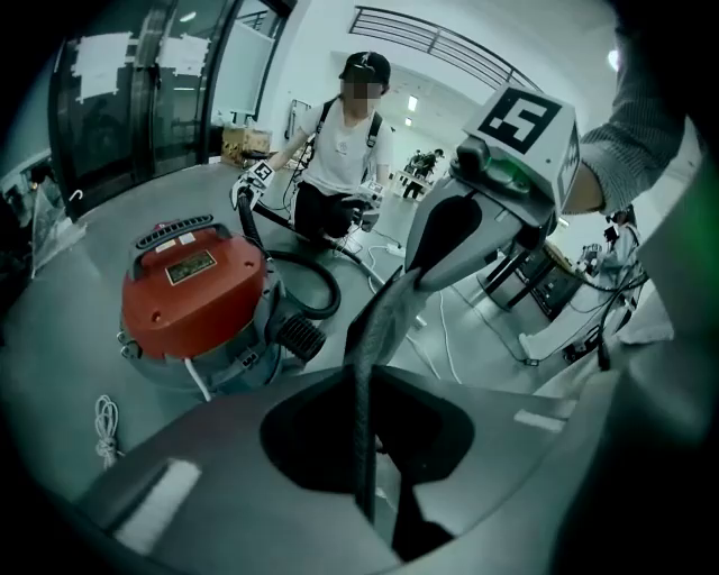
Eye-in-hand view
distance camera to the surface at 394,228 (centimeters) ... 177.6
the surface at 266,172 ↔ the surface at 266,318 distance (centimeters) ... 61.5
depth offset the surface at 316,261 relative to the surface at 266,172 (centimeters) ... 41.3
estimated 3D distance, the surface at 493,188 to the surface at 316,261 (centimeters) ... 90.5
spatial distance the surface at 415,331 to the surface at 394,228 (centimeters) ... 128.7
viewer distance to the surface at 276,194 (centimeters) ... 141.3
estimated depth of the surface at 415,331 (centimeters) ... 82.1
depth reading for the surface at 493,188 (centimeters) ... 10.9
